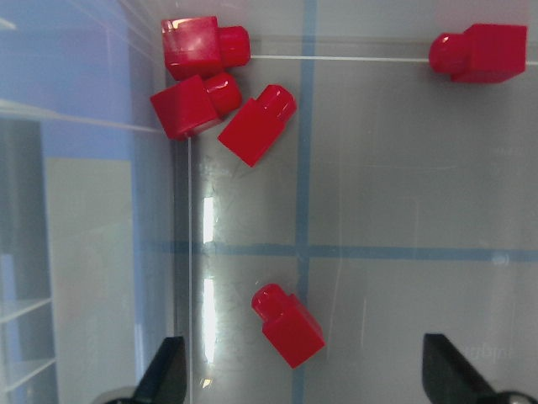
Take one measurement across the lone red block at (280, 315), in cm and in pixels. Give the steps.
Actual size ≈ 6.1 cm
Endpoints: (259, 290), (313, 355)
Size in the image = √((313 - 259)² + (355 - 290)²) = 85 px
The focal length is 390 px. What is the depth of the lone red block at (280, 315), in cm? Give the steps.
Depth = focal length × actual size / size in the image = 390 × 6.1 / 85 = 28.0 cm
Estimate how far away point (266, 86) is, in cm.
29.5
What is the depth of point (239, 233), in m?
0.309
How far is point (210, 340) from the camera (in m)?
0.320
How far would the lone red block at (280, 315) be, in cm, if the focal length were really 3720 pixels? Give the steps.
Depth = focal length × actual size / size in the image = 3720 × 6.1 / 85 = 267.0 cm
